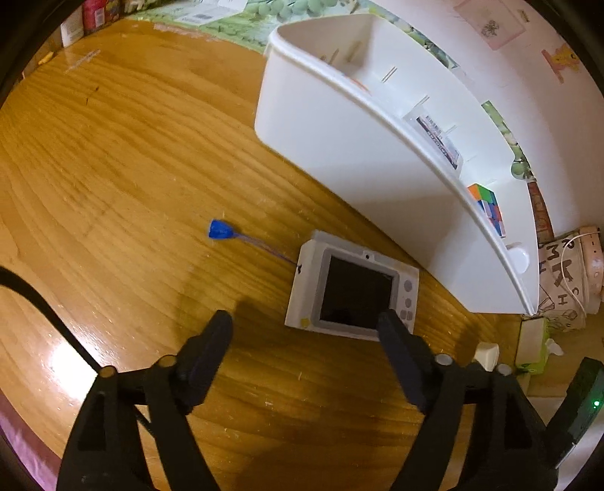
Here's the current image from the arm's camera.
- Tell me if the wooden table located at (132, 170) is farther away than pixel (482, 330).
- No.
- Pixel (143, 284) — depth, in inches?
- 4.4 inches.
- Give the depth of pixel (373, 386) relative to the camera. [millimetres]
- 149 millimetres.
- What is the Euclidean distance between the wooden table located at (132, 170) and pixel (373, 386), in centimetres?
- 23.3 centimetres.
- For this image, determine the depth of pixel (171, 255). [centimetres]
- 12.1 centimetres.
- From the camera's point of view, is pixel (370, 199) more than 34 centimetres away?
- No.
